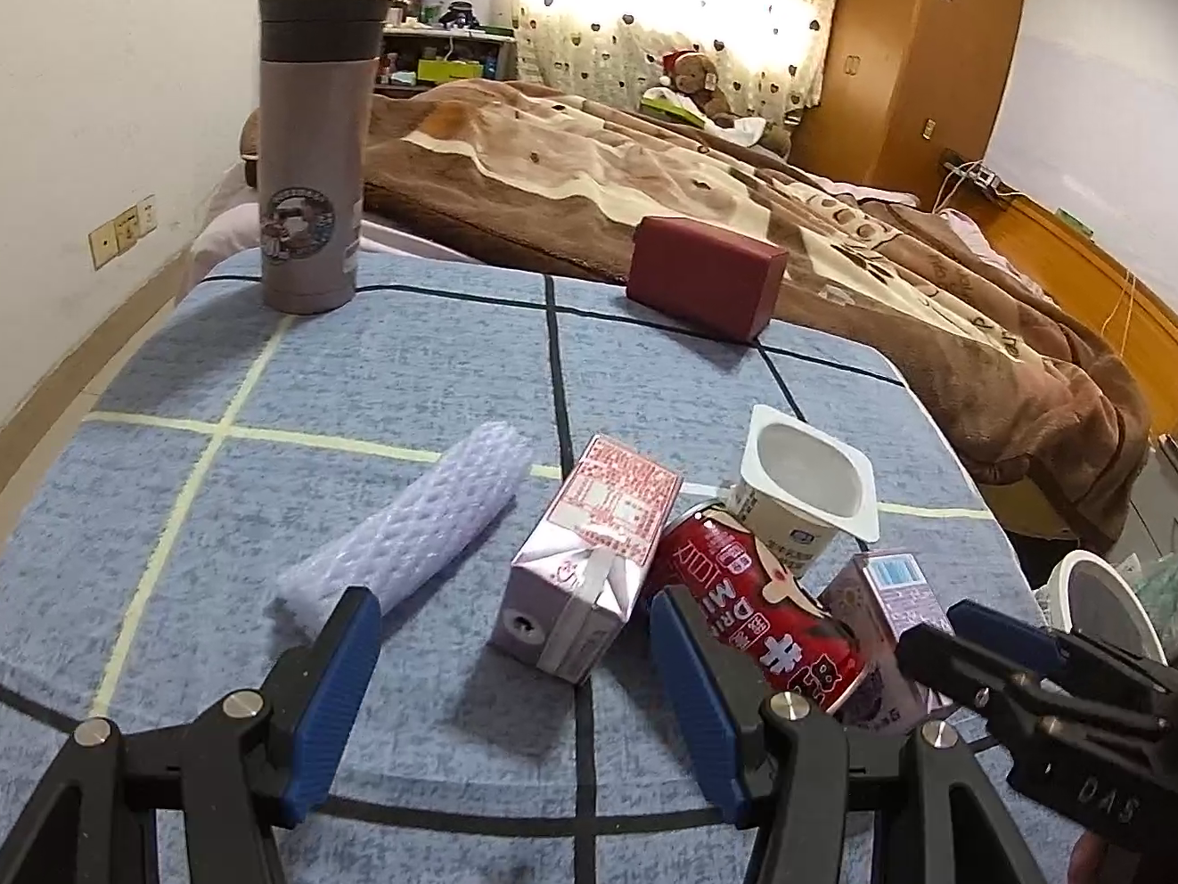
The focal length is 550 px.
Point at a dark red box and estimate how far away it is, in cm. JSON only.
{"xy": [711, 276], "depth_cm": 34.3}
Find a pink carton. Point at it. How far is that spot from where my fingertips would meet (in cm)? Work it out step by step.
Where the fingertips would meet: at (513, 600), depth ≈ 13.1 cm
Pink carton: at (573, 586), depth ≈ 14.6 cm
Forward = object depth − fingertip depth = 14.6 − 13.1 = 1.5 cm
Right of the fingertips ≈ 1.6 cm
Down from the fingertips ≈ 0.1 cm
Straight-line distance = √(forward² + right² + down²) = √(1.5² + 1.6² + 0.1²) = 2.2 cm
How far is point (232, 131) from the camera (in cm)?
124.3
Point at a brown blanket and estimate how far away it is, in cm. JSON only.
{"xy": [513, 175], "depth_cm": 70.7}
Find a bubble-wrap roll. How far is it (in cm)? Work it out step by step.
Pixel: (439, 514)
Edge pixels: (390, 504), (439, 569)
Apparent size = √((439 − 390)² + (569 − 504)²) = 81 px
True size ≈ 2.8 cm
Distance = focal length × true size ÷ apparent size = 550 × 2.8 ÷ 81 = 19.0 cm
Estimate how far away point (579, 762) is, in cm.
15.5
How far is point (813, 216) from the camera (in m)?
0.99
